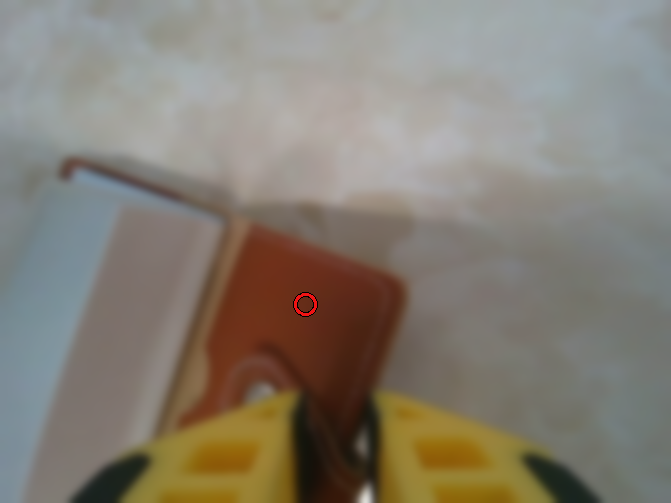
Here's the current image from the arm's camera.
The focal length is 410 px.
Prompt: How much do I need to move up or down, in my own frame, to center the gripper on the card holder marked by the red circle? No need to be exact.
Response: Looks like 2 centimetres up.

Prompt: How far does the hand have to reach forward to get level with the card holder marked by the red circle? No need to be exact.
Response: Looks like 2 centimetres.

